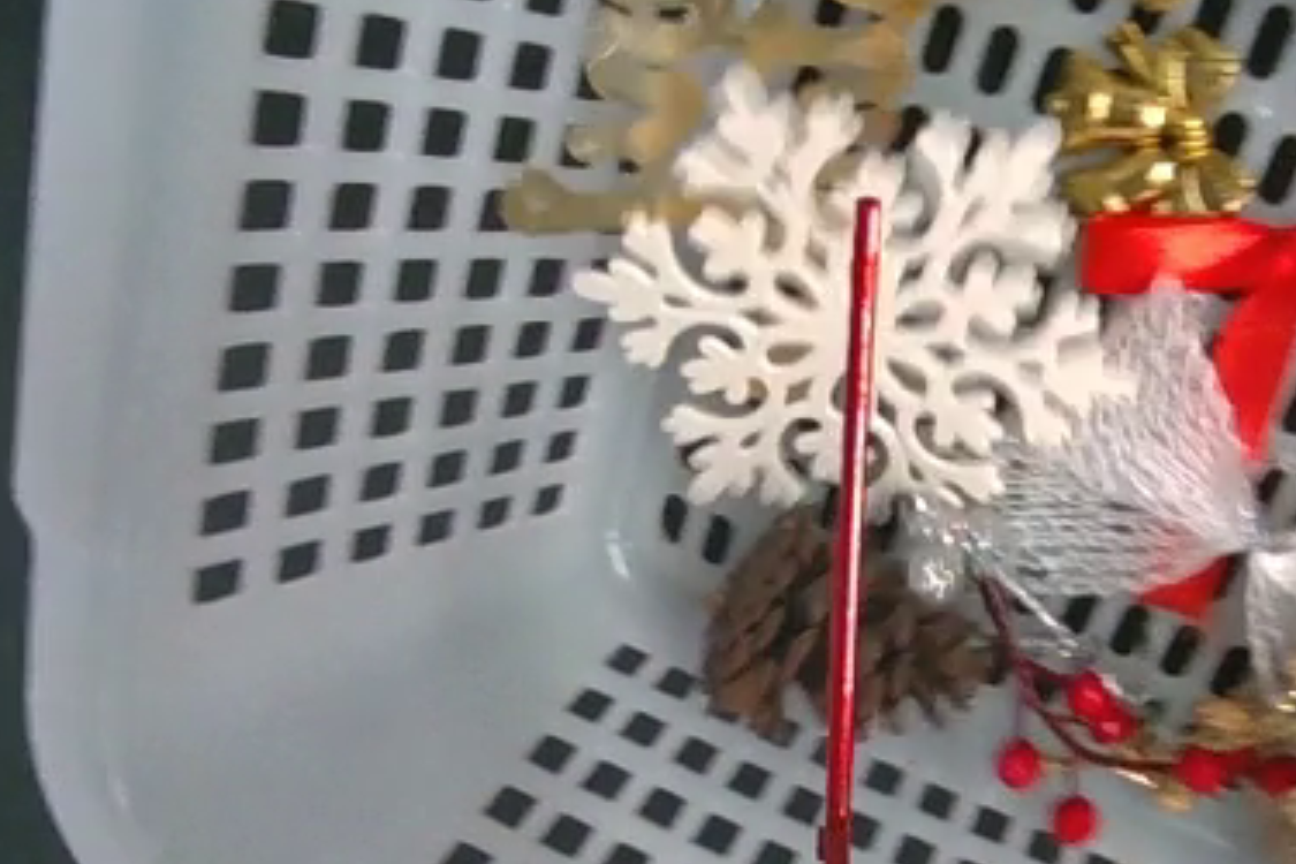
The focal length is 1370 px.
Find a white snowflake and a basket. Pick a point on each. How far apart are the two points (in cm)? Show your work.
White snowflake: at (990, 364), depth ≈ 21.8 cm
Basket: at (385, 762), depth ≈ 21.2 cm
Gap across the image ≈ 11.4 cm
Depth gap = 21.8 − 21.2 = 0.6 cm
Distance = √(gap across the image² + depth gap²) = √(11.4² + 0.6²) = 11.4 cm
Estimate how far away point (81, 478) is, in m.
0.164
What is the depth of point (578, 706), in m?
0.240
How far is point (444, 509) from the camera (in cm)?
22.0
